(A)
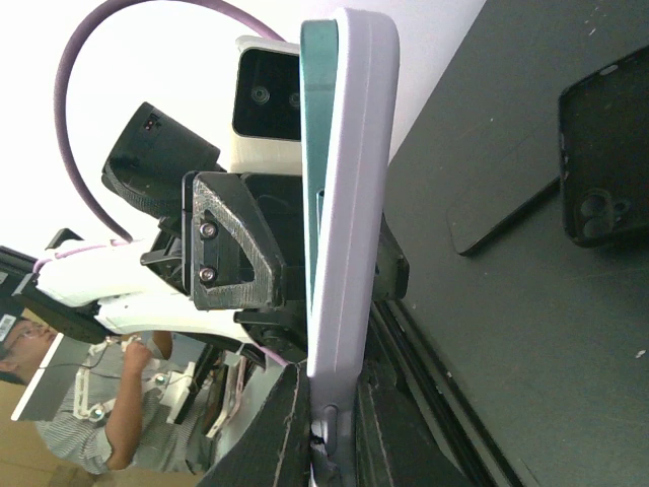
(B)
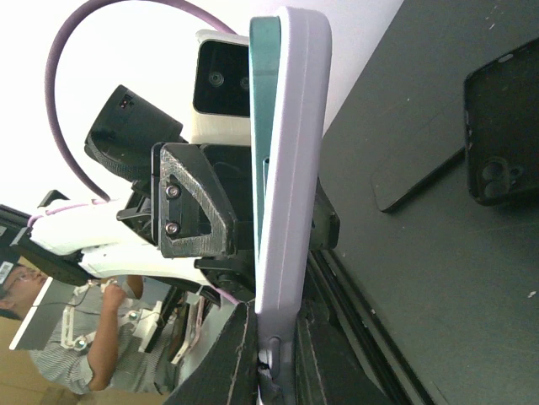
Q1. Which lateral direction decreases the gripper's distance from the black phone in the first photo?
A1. right

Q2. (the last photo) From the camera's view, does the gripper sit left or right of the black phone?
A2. left

